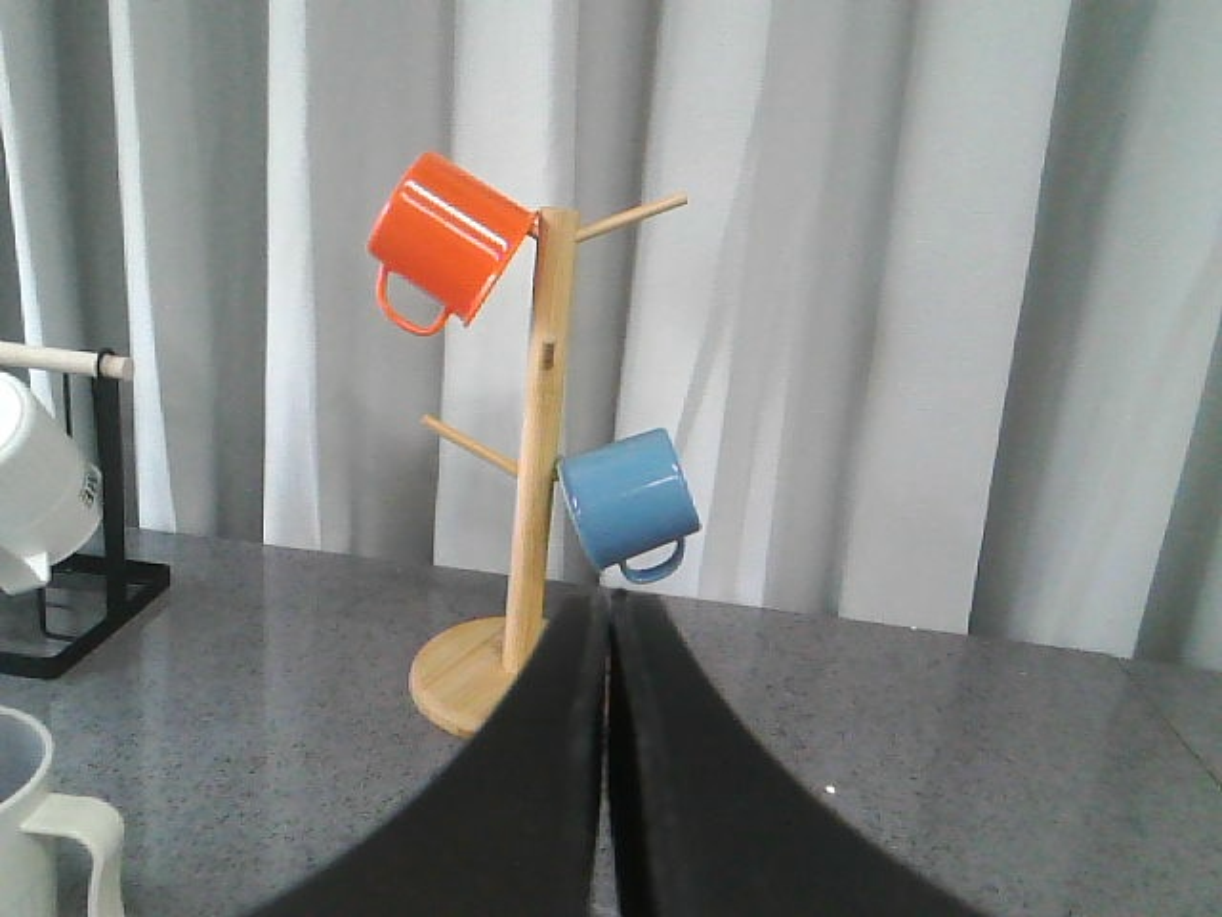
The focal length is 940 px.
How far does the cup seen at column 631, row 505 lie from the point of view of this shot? The camera is 52.3 centimeters from the cup seen at column 631, row 505.
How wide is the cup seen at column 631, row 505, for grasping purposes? It's about 6.7 centimeters across.
